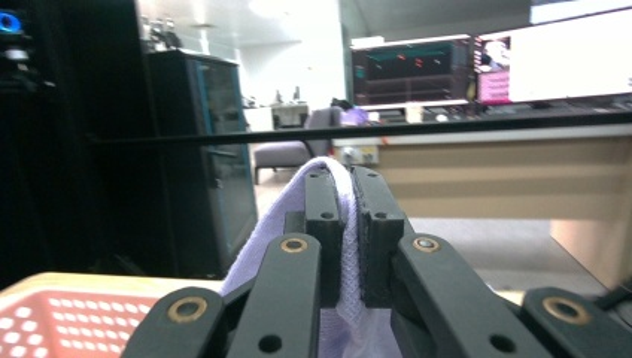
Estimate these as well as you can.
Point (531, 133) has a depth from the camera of 1308 mm.
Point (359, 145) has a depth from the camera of 1440 mm.
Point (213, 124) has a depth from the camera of 1600 mm.
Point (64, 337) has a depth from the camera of 321 mm.
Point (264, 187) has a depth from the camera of 3407 mm.
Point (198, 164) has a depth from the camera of 1463 mm.
